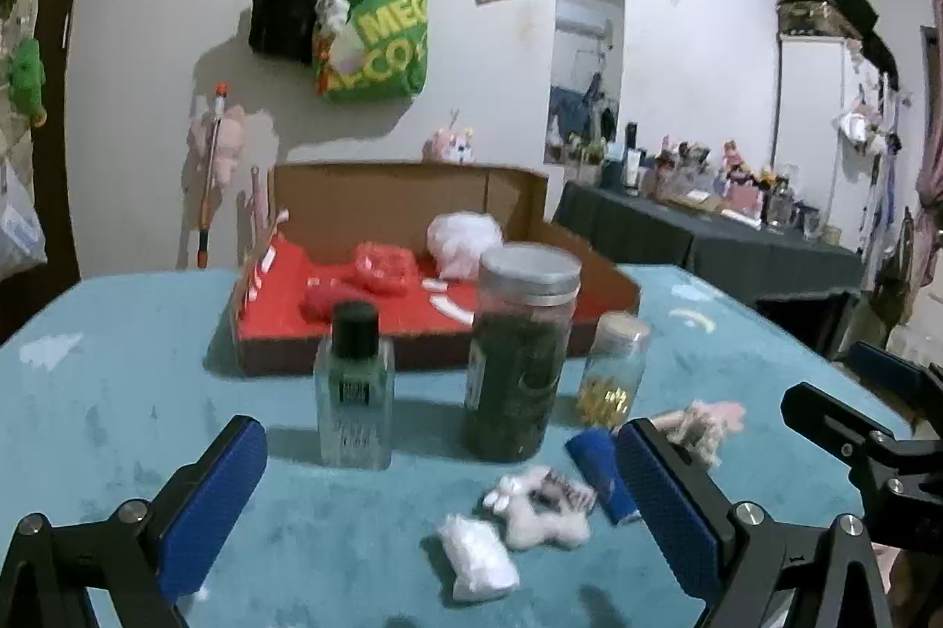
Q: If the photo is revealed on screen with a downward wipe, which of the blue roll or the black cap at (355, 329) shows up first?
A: the black cap
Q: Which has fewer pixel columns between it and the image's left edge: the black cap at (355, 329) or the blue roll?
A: the black cap
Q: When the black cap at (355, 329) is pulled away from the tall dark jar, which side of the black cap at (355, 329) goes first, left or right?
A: left
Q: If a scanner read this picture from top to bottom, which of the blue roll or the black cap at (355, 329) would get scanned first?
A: the black cap
